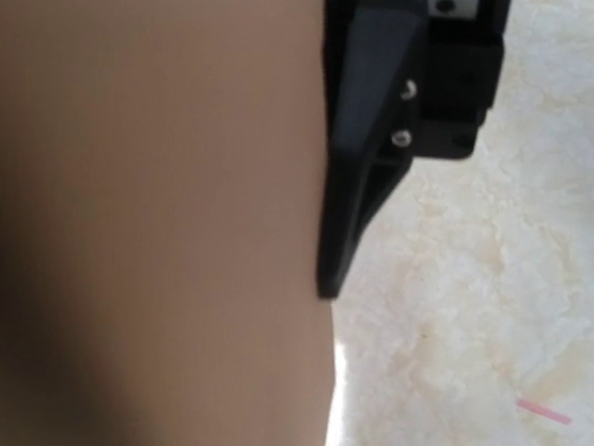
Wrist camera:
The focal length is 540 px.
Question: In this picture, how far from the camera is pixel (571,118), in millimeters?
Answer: 453 mm

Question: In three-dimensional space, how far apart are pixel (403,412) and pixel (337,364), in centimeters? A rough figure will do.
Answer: 6 cm

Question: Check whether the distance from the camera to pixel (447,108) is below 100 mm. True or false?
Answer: False

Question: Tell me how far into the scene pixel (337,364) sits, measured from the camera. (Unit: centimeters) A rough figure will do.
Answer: 39 cm

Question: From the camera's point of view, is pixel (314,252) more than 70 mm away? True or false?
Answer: True

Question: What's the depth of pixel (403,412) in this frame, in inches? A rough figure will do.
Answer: 14 in

